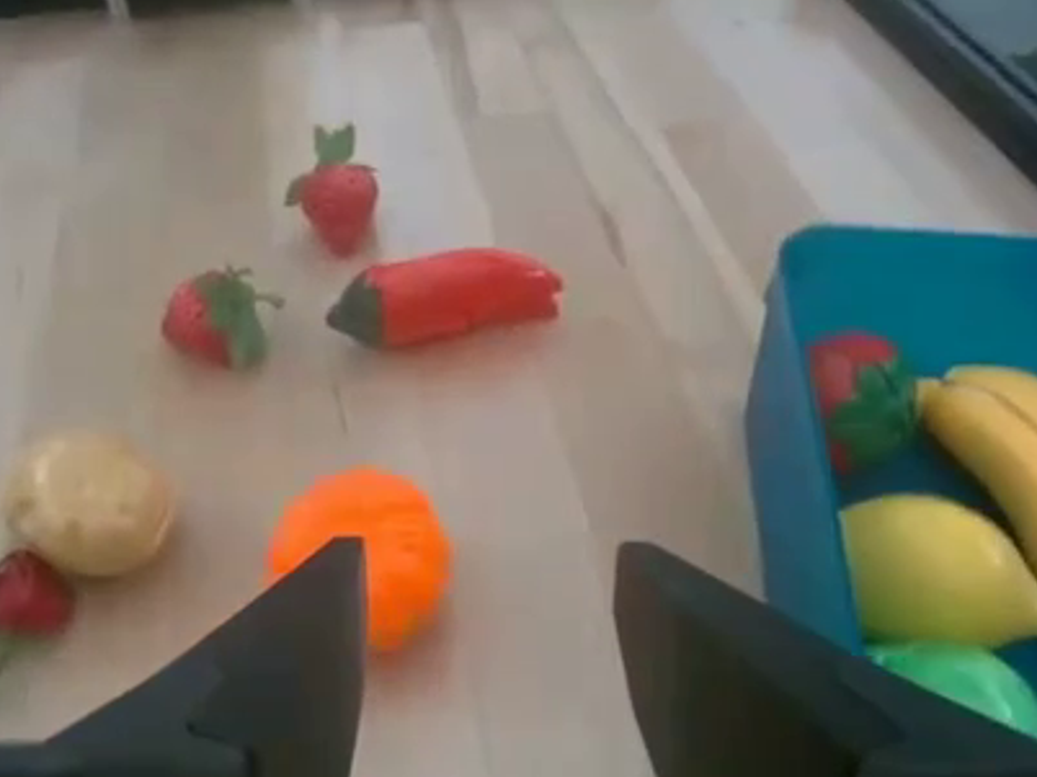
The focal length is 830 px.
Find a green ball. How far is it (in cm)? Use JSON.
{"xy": [960, 669], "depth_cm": 18.9}
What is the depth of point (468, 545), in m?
0.265
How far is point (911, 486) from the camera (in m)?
0.264
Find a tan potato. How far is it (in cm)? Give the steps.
Position in the image: (88, 496)
Edges: (27, 455), (155, 551)
Apparent size = sqrt((155 - 27)**2 + (551 - 455)**2) = 160 px
Physical size ~ 4.9 cm
Distance = focal length * physical size / apparent size = 830 * 4.9 / 160 = 25.4 cm
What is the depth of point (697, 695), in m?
0.080
